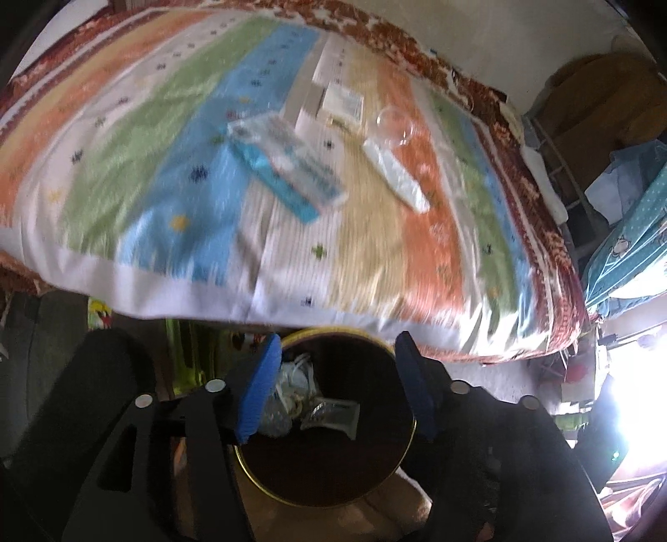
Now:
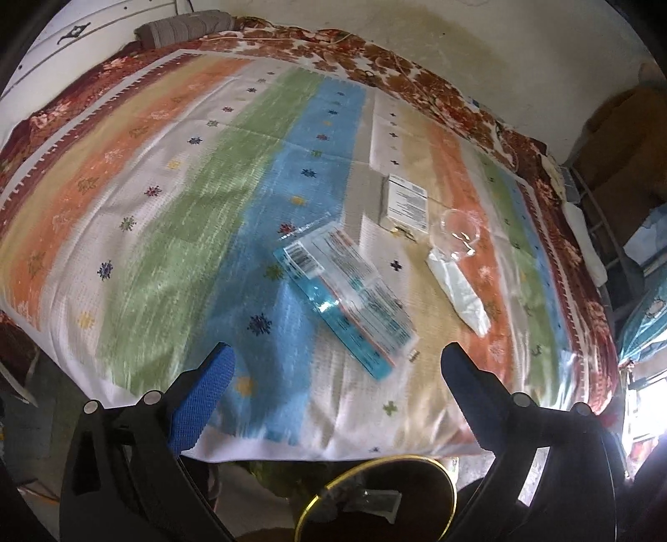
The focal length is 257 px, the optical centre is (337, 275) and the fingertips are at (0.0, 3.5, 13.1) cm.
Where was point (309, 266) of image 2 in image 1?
[247, 135]
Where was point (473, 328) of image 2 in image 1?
[410, 204]
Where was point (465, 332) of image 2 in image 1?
[402, 207]
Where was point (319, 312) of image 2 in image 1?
[253, 168]
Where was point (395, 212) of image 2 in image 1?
[330, 106]
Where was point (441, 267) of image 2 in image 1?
[374, 151]
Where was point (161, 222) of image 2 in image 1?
[127, 118]
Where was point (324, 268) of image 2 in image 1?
[260, 137]
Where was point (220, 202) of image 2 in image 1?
[178, 102]
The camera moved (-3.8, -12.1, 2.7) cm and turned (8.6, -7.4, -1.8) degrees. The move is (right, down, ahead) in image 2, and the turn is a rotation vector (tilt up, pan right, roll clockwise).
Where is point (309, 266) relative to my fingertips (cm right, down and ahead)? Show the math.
Same point in image 1: (247, 135)
Lens distortion: too large to triangulate
Depth ≈ 28.0 cm
Right of the camera = (x - centre x) · depth / focal length = (309 - 337) · 28.0 / 257 = -3.1 cm
Down from the camera = (y - centre y) · depth / focal length = (266 - 275) · 28.0 / 257 = -1.0 cm
From the fingertips = (right, down, depth) - fingertips = (-3.1, -1.0, 28.0) - (0.0, 3.5, 13.1) = (-3.1, -4.5, 14.9) cm
Between the fingers? no
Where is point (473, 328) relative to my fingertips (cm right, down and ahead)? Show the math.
Same point in image 1: (410, 204)
Lens distortion: too large to triangulate
Depth ≈ 31.7 cm
Right of the camera ≈ 19.0 cm
Down from the camera ≈ 7.4 cm
From the fingertips = (right, down, depth) - fingertips = (19.0, 7.4, 31.7) - (0.0, 3.5, 13.1) = (19.0, 3.9, 18.6) cm
Between the fingers? no
